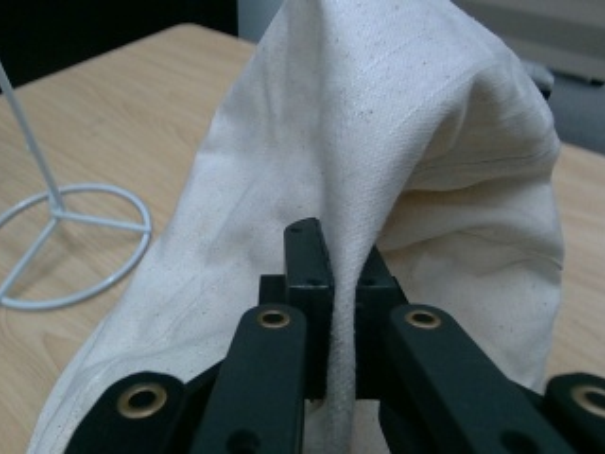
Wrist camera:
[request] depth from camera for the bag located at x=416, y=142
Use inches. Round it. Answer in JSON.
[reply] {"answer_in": 4}
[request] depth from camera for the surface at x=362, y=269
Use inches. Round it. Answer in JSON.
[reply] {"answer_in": 3}
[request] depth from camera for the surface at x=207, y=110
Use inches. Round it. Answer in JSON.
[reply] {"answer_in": 19}
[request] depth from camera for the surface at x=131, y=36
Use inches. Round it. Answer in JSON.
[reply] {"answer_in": 48}
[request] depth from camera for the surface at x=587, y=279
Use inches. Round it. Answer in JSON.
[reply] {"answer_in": 13}
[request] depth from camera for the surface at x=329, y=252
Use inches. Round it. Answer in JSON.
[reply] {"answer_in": 4}
